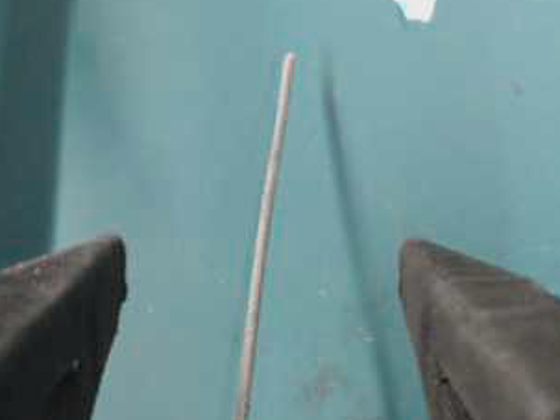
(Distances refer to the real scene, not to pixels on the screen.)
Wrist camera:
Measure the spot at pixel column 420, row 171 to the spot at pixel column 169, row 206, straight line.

5.0 centimetres

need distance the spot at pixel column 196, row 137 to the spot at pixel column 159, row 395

5.3 centimetres

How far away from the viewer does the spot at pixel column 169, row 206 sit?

23.8 centimetres

